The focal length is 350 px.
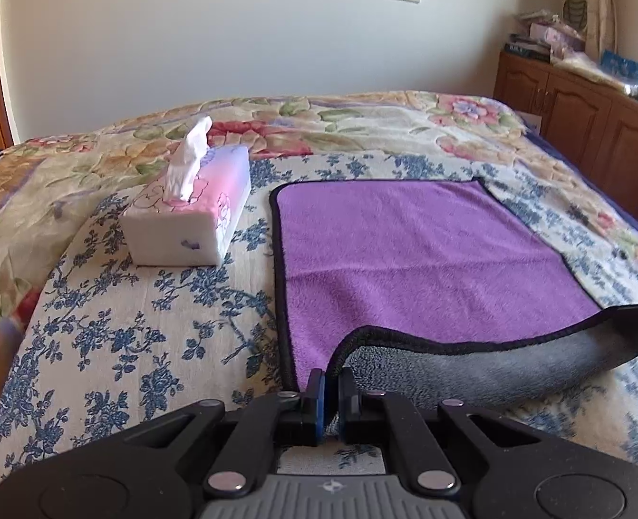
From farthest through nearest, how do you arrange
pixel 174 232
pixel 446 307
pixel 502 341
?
pixel 174 232
pixel 446 307
pixel 502 341

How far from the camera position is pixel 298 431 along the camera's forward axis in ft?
0.29

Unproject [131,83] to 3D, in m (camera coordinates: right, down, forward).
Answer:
(-0.825, -0.794, 1.269)

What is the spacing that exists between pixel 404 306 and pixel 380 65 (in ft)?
5.03

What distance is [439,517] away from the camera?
4.5 centimetres

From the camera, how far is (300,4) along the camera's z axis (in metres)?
1.22

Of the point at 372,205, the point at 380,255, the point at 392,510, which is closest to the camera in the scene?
the point at 392,510

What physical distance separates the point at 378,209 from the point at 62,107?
1.67m

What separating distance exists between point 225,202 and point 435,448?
0.26 metres

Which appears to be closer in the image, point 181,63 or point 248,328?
point 248,328

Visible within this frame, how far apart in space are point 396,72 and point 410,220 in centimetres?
143.2

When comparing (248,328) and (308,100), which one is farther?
(308,100)

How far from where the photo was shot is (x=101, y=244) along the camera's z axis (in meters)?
0.32

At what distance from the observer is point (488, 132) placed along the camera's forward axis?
75.0 centimetres

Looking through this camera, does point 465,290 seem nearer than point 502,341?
No

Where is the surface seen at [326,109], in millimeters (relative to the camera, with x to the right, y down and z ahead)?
(15, -343, 757)

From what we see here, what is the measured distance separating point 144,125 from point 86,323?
25.24 inches

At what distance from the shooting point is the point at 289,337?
0.731 feet

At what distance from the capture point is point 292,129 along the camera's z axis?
66.4cm

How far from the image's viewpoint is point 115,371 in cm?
19.8

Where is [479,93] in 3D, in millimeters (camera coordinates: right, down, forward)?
(819, -885, 1569)

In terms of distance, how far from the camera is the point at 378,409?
0.10 m

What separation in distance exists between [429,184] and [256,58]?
1268 millimetres
